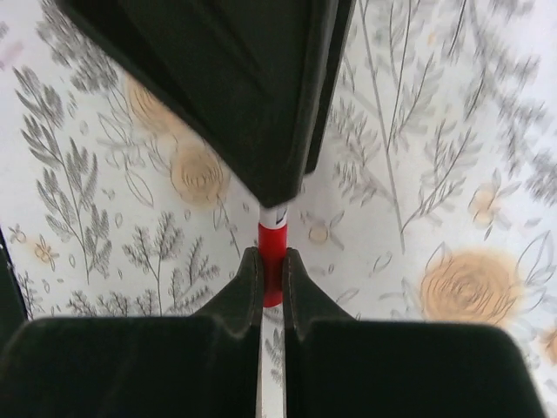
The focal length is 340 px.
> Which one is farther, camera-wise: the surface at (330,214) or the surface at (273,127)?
It's the surface at (330,214).
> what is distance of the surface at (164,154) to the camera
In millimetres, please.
Looks like 164 mm.
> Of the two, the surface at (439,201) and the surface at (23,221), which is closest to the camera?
The surface at (439,201), it seems.
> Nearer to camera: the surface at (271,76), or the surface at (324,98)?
The surface at (271,76) sits closer.
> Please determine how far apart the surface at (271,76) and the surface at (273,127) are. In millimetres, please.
Close to 13 mm.
